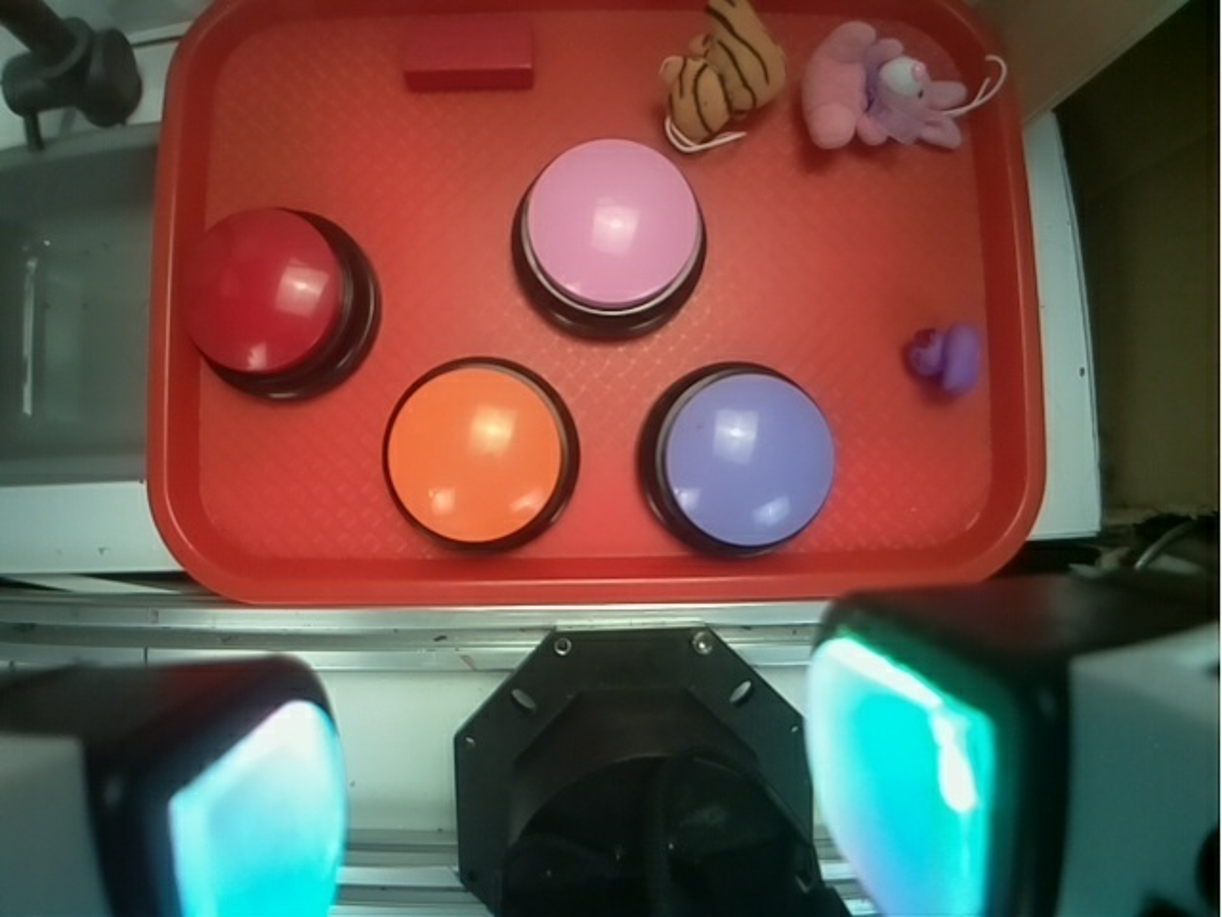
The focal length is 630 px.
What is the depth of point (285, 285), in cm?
26.1
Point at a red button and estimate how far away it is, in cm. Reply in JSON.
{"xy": [270, 295], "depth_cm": 26.1}
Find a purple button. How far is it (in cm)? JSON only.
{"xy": [747, 457], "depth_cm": 25.7}
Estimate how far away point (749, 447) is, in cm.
25.8
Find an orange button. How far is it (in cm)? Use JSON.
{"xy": [478, 453], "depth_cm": 25.8}
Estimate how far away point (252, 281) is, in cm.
26.0
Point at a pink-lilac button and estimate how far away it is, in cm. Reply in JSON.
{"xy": [613, 230], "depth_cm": 26.2}
